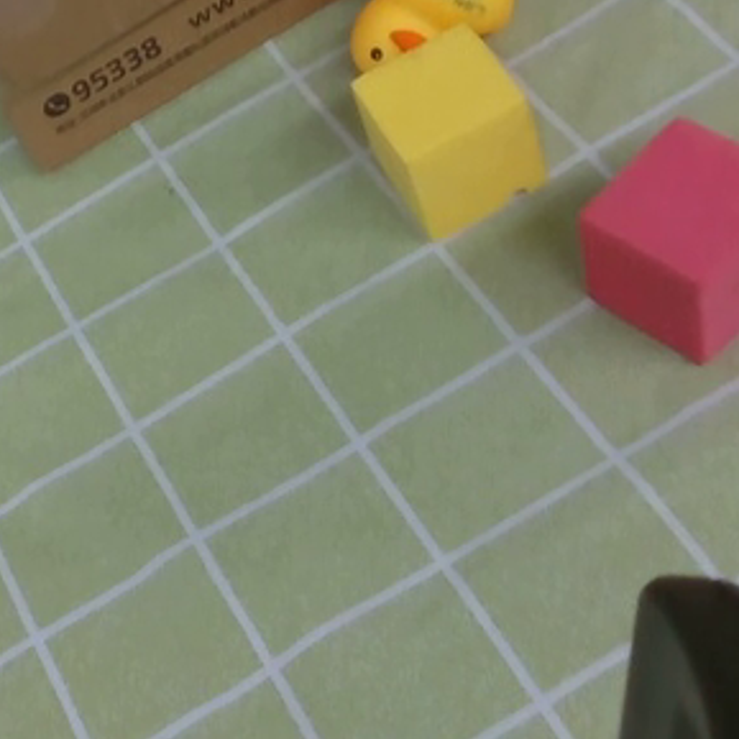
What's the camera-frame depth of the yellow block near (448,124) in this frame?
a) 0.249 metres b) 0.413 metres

b)

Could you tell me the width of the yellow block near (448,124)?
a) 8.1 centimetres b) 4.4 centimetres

b)

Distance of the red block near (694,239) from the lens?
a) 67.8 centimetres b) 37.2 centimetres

b)

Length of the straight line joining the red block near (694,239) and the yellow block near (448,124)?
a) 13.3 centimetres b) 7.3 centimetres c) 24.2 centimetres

b)

